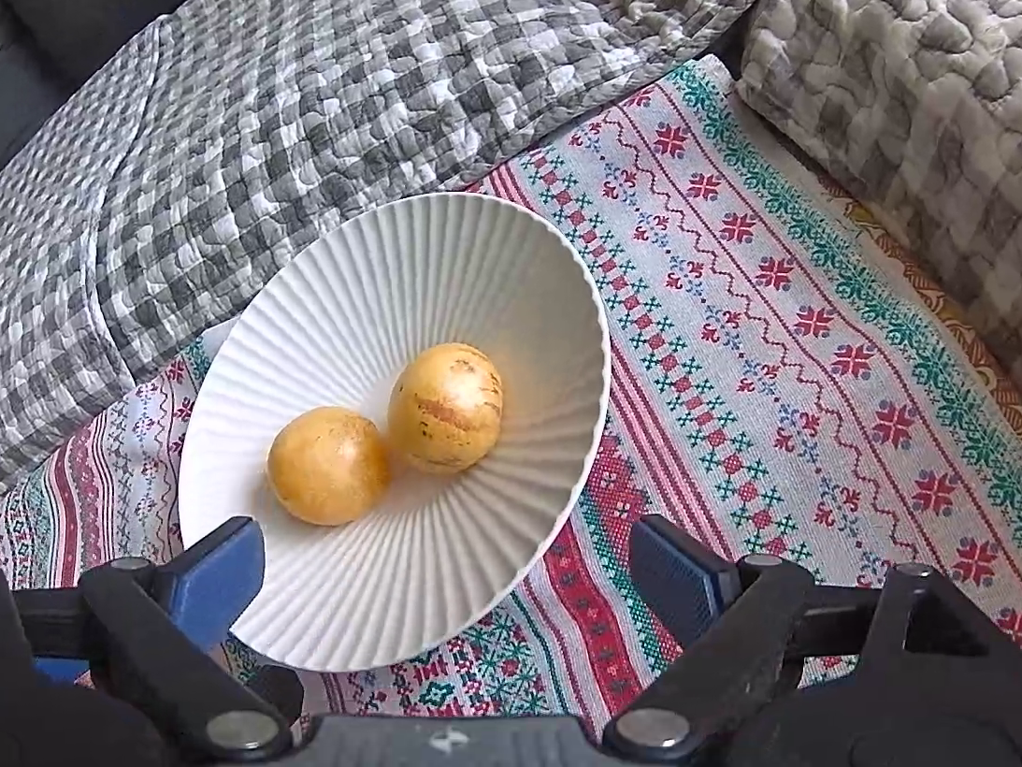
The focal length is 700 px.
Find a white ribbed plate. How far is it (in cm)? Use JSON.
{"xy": [423, 271], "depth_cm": 31.7}
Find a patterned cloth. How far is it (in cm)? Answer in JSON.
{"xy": [797, 410], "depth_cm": 21.5}
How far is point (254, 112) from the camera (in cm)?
41.5
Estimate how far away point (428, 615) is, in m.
0.225
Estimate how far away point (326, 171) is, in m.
0.372
